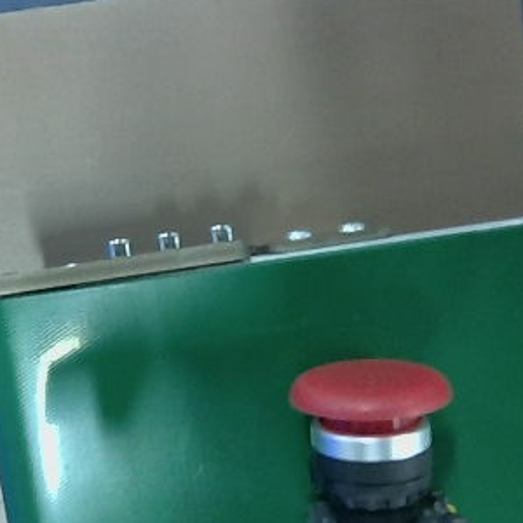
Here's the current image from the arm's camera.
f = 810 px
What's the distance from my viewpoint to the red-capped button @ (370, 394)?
About 21.0 cm
